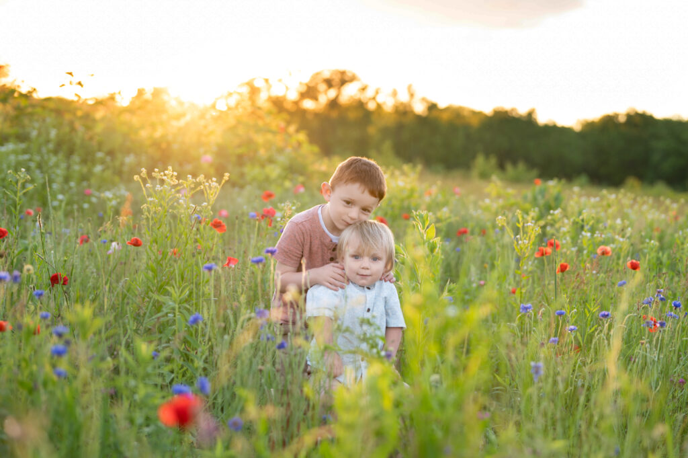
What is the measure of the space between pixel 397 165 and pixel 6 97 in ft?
39.2

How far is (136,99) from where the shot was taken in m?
8.98

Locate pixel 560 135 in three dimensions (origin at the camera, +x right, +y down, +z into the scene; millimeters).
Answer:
(9998, -4323, 22812)

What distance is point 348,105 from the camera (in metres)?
32.5

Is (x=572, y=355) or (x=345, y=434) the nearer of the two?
(x=345, y=434)

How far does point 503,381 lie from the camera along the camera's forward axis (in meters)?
2.56

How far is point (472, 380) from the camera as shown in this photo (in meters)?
1.21

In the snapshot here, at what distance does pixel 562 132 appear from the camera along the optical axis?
75.1 ft

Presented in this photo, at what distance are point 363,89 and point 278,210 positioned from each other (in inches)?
1366

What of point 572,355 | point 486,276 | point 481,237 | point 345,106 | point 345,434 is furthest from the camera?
point 345,106

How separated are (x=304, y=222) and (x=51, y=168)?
198 inches

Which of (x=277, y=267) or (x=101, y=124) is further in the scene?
(x=101, y=124)

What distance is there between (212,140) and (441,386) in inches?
303

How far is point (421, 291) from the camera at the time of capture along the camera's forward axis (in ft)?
7.16

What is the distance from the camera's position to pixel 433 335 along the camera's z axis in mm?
1421

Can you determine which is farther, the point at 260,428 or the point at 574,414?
the point at 574,414

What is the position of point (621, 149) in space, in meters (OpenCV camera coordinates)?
(12.89, -3.68, 22.88)

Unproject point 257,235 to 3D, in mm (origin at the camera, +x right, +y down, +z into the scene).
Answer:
(-689, 54, 3932)

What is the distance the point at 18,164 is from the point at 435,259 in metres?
5.50

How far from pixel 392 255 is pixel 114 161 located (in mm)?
6371

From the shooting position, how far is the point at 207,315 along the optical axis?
226 centimetres

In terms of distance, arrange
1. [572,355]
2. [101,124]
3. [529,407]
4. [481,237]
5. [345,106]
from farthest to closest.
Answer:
1. [345,106]
2. [101,124]
3. [481,237]
4. [572,355]
5. [529,407]

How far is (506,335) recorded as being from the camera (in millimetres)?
2527
